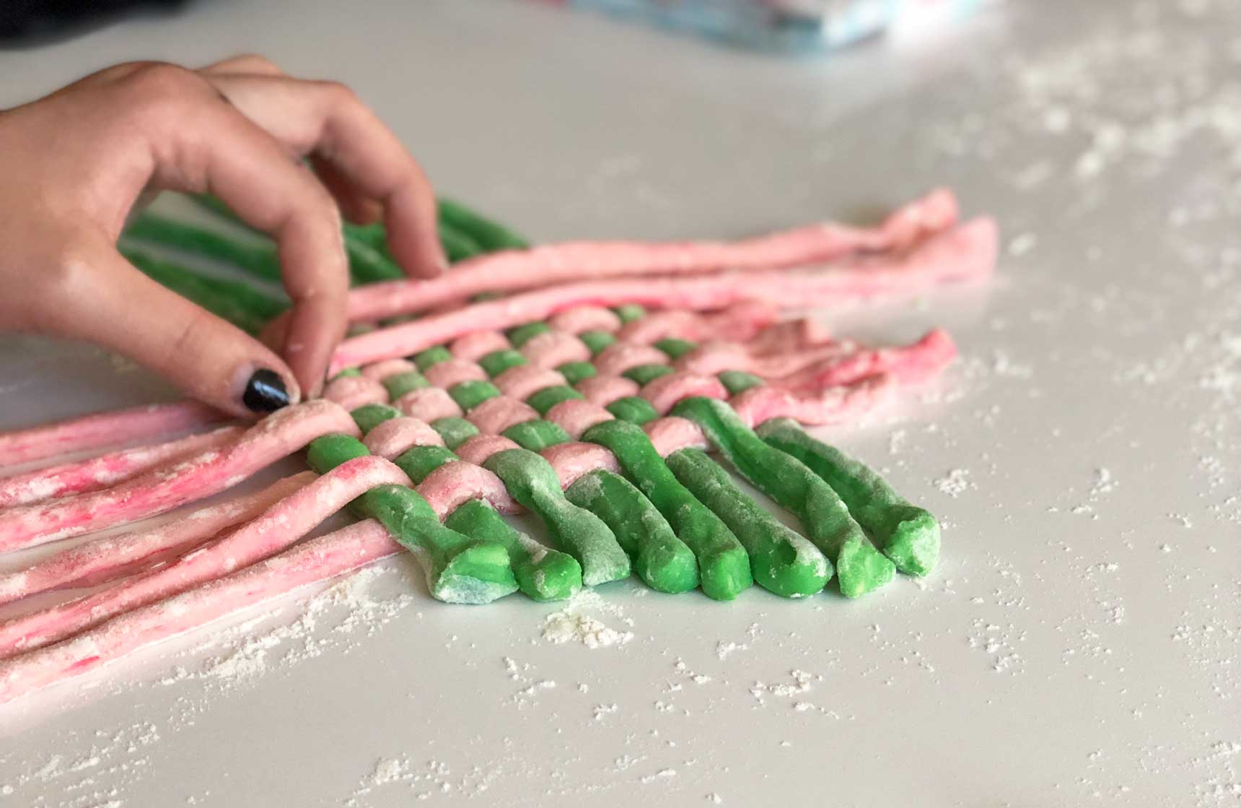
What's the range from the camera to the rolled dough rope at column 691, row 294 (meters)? About 0.47 meters.
